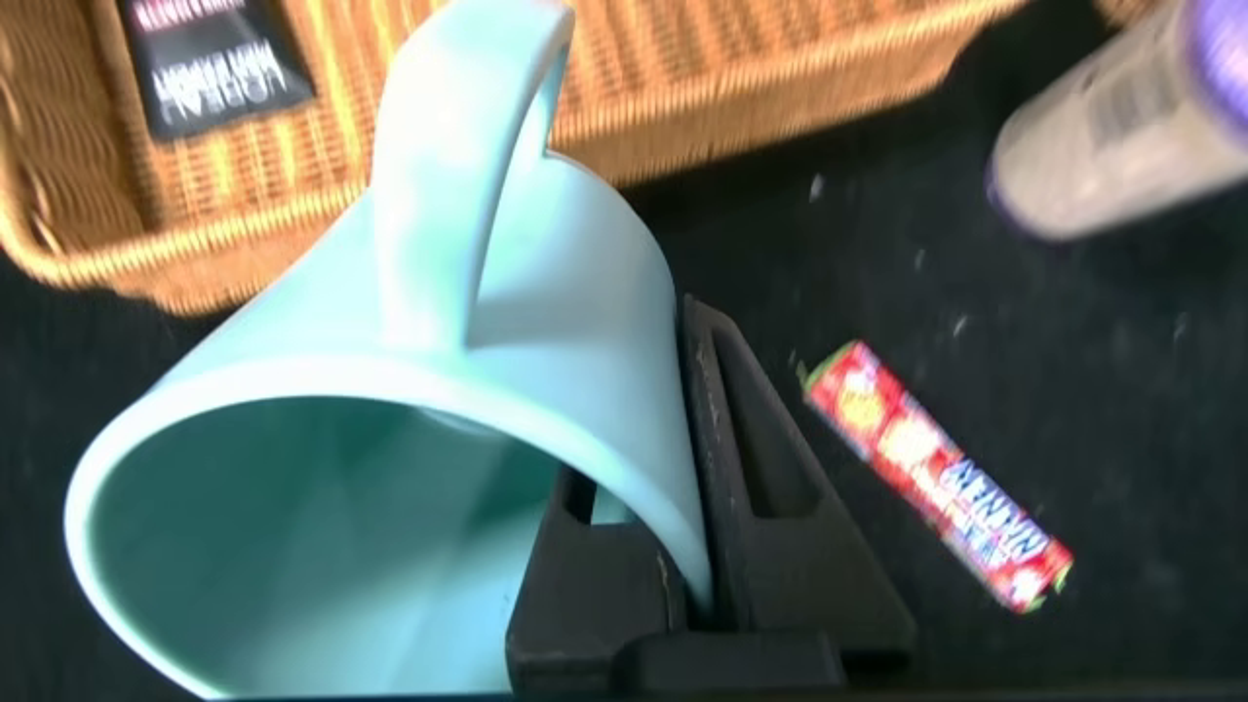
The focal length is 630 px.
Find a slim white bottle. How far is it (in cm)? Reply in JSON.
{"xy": [1124, 143], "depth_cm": 22.0}
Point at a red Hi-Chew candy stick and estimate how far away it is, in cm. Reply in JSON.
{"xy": [1011, 554], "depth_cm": 25.7}
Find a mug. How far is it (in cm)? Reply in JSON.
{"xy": [305, 504], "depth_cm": 12.4}
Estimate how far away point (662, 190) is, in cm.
29.4
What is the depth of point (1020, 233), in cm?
28.9
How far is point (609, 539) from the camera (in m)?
0.081
